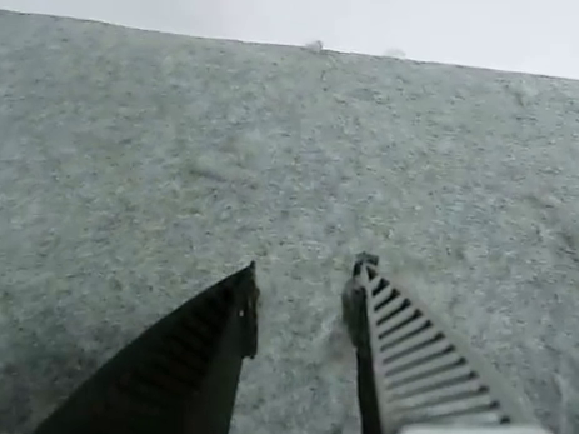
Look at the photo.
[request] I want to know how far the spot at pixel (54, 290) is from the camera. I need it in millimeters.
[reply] About 250 mm
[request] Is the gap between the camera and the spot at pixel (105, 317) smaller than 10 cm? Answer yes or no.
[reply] No
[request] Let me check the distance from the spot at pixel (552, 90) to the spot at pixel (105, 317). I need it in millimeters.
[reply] About 352 mm
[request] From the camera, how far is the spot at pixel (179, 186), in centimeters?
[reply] About 30.6 cm
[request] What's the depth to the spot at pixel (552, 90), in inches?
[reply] About 16.4 in
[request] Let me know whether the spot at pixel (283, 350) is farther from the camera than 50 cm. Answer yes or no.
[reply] No
